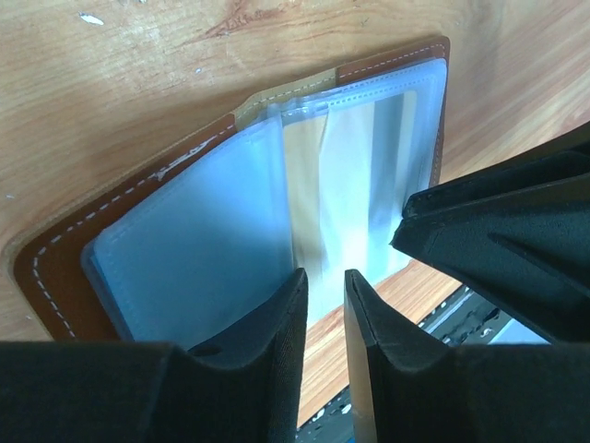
Measured from the camera, the surface at (153, 304) is 11.5cm away.
Measured from the camera, the surface at (352, 185) is 14.6cm away.
Measured from the camera, the surface at (199, 166) is 11.0cm away.
Measured from the camera, the surface at (351, 18) is 12.4cm away.
Measured from the camera, the surface at (173, 178) is 11.0cm away.
Measured from the camera, the surface at (588, 267) is 12.2cm away.
Straight-line distance, the surface at (173, 178) to the surface at (588, 267): 13.2cm.
